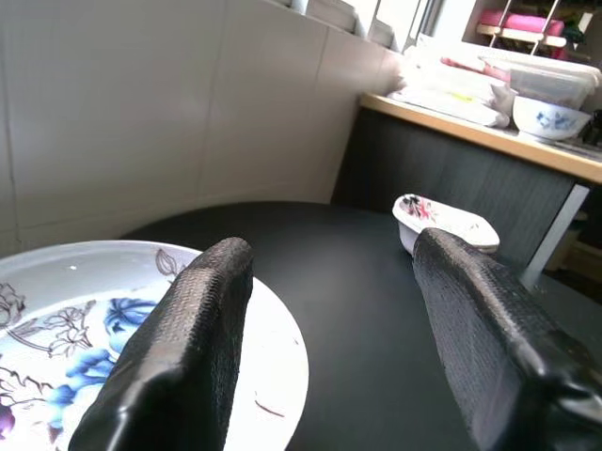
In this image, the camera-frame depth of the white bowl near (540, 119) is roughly 63.0 centimeters.
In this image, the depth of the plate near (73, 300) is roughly 25.7 centimeters.
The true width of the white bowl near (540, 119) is 5.5 centimeters.
